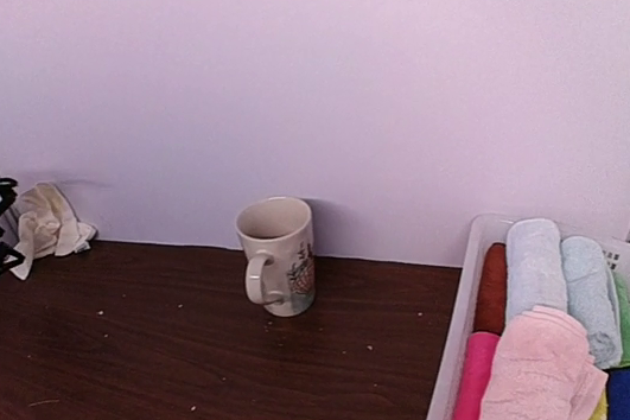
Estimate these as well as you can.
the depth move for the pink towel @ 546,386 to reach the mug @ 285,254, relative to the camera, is farther
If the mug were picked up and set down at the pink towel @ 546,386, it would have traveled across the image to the right.
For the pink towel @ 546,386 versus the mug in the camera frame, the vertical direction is down.
